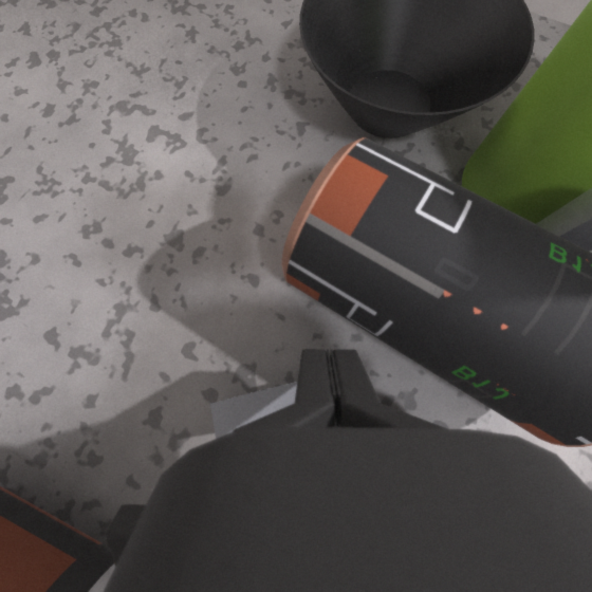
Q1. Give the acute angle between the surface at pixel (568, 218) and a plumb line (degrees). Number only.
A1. 0

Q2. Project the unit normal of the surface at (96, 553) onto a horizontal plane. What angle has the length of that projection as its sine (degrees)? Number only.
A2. 81

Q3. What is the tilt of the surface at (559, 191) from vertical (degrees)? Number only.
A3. 1

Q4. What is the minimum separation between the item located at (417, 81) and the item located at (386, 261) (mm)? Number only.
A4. 19

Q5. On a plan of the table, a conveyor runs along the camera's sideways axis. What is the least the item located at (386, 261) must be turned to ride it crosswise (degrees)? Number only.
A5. 54

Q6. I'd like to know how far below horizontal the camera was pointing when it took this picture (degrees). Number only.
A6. 75

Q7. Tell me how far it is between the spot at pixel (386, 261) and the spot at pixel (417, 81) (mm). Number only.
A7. 159

